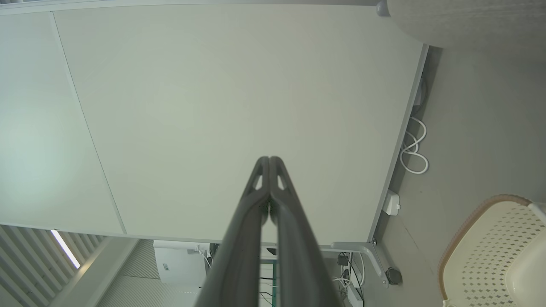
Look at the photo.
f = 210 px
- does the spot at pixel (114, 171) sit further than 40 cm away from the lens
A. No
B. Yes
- B
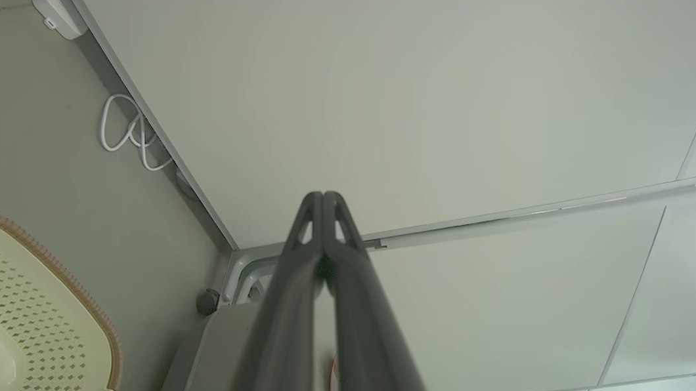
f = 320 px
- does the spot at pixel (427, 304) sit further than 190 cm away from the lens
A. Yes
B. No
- B
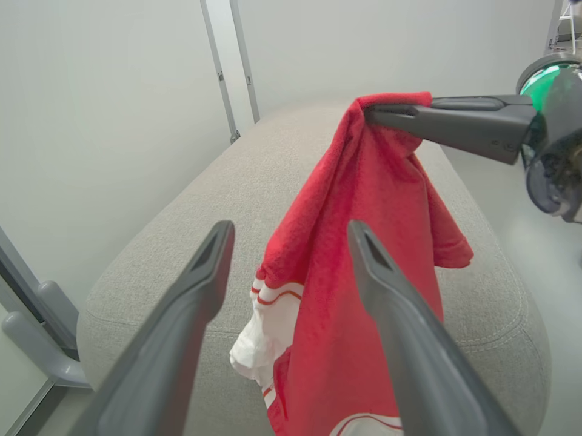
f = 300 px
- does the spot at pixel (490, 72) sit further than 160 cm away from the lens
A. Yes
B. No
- B
